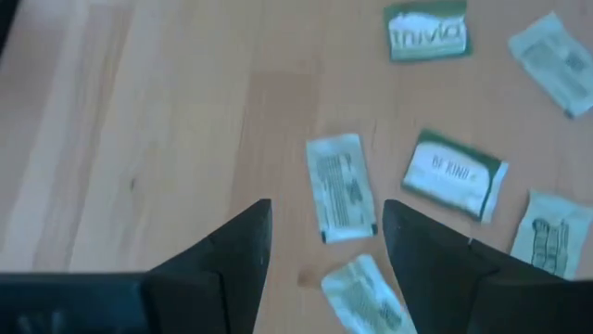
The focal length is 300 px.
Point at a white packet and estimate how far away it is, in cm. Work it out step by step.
Pixel: (342, 188)
Endpoints: (332, 137), (350, 238)
Apparent span = √((350 - 332)² + (238 - 137)²) = 103 px
Physical span ≈ 6.1 cm
Depth = focal length × physical span / apparent span = 300 × 6.1 / 103 = 17.8 cm
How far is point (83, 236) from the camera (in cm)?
18.6
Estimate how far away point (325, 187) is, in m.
0.179
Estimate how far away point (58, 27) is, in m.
0.218
